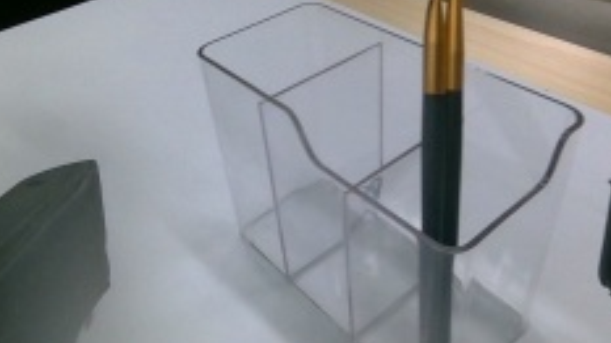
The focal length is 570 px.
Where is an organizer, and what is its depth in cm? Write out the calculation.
Pixel: (274, 72)
Edges: (315, 303), (420, 48)
Size in pixels = sqrt((420 - 315)^2 + (303 - 48)^2) = 276 px
Real size: about 10.8 cm
Distance = focal length * real size / size in pixels = 570 * 10.8 / 276 = 22.3 cm
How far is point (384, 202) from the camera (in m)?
0.195
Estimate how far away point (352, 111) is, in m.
0.229
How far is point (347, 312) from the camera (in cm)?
21.4
